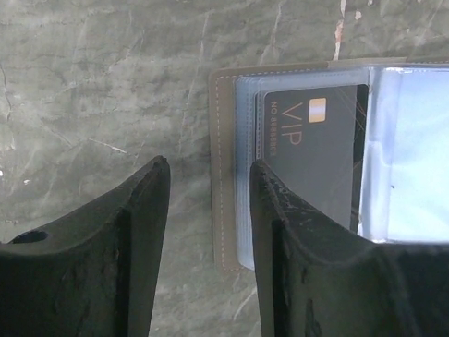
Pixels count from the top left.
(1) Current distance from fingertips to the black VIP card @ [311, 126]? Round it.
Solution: Around 6 centimeters
